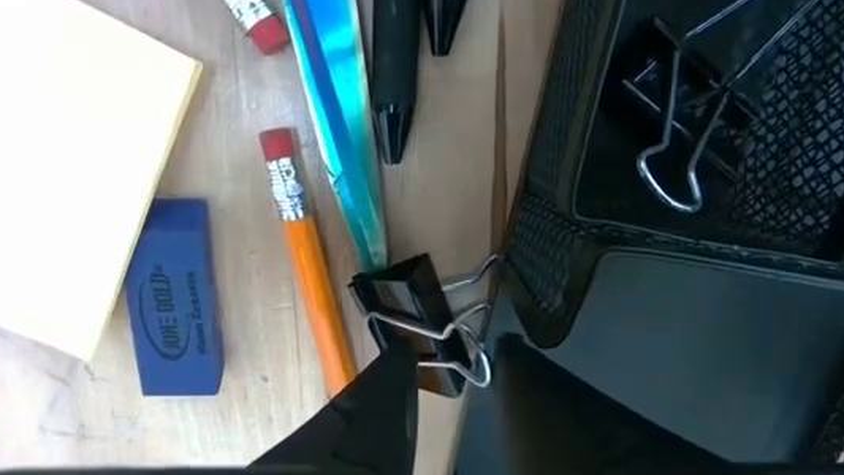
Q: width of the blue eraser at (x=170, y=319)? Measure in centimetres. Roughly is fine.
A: 2 centimetres
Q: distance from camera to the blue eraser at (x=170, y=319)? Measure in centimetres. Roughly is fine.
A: 12 centimetres
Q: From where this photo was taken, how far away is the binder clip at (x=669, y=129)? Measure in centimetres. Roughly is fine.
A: 11 centimetres
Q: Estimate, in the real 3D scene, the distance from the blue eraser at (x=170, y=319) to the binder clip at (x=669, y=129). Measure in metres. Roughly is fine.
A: 0.12 metres
